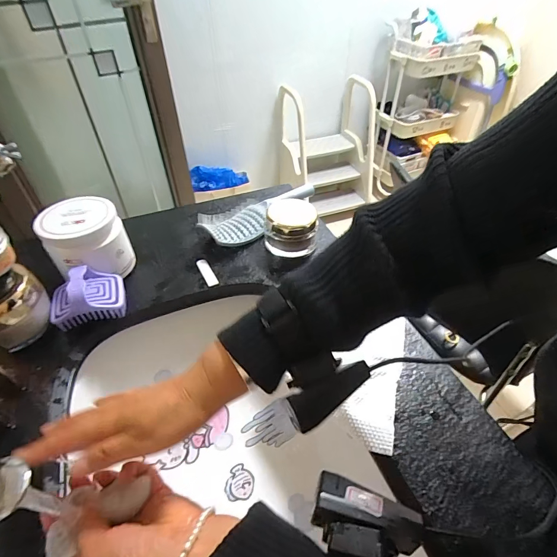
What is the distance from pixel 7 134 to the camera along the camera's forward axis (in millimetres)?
1242

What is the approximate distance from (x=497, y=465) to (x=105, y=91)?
59.05 inches

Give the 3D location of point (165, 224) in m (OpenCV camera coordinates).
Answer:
(-0.211, -0.101, 0.659)

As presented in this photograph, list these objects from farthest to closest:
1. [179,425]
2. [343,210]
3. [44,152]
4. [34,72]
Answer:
[343,210]
[44,152]
[34,72]
[179,425]

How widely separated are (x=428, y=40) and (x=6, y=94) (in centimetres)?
176.5

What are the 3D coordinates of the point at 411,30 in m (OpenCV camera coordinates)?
(0.631, -1.175, 1.670)

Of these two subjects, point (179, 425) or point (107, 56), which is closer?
point (179, 425)

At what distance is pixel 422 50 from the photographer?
5.454ft

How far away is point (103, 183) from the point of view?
62.70 inches

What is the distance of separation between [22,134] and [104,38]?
47.0cm

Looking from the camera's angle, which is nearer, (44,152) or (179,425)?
(179,425)

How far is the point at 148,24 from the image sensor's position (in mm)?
1145

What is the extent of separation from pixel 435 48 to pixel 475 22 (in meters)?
0.293

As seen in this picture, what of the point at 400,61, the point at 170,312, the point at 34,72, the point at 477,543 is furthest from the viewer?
the point at 400,61

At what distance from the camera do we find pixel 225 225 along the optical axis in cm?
59.1

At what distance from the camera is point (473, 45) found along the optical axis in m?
1.756

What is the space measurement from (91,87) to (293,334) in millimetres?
1362

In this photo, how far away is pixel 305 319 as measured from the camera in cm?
26.2

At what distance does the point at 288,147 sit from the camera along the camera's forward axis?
6.778ft

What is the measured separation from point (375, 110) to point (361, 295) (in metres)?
2.024

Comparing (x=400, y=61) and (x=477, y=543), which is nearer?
(x=477, y=543)

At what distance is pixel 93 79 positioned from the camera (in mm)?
1205

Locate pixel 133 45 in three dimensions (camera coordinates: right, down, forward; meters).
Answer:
(-0.470, -0.757, 1.161)
